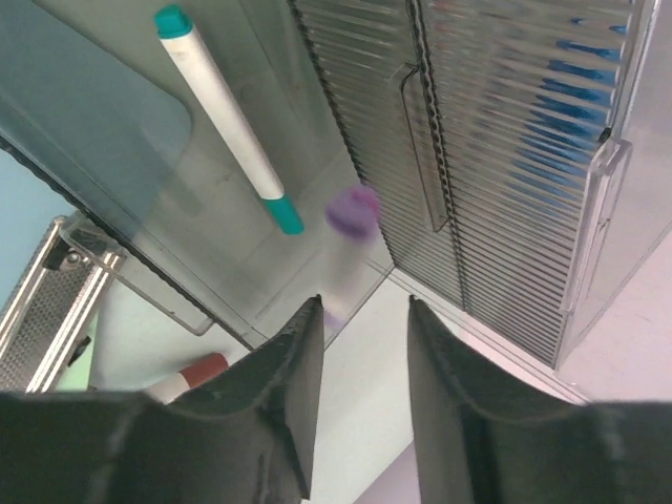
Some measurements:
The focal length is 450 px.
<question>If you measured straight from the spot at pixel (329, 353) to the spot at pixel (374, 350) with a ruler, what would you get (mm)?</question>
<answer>72 millimetres</answer>
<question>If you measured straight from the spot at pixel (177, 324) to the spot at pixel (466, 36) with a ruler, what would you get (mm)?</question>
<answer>207 millimetres</answer>
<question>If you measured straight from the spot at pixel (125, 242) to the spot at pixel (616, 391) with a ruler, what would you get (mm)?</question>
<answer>483 millimetres</answer>
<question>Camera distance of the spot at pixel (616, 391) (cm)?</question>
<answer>44.9 centimetres</answer>
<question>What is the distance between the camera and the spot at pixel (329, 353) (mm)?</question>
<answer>373 millimetres</answer>
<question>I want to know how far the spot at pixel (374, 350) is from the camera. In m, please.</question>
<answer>0.431 metres</answer>
